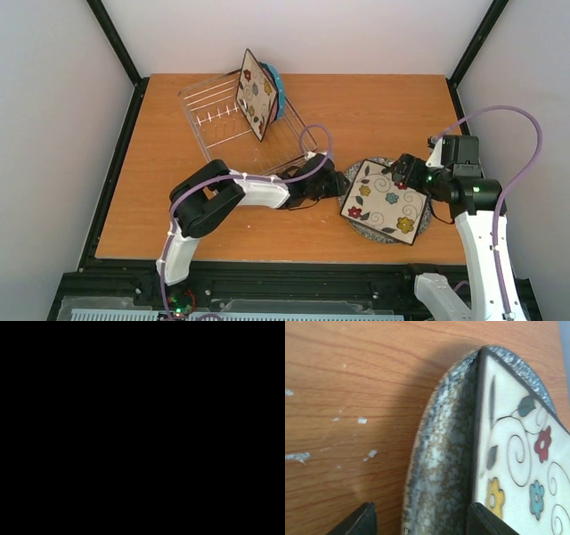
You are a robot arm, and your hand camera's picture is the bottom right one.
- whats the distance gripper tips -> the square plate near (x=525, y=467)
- Looks like 12.6 cm.
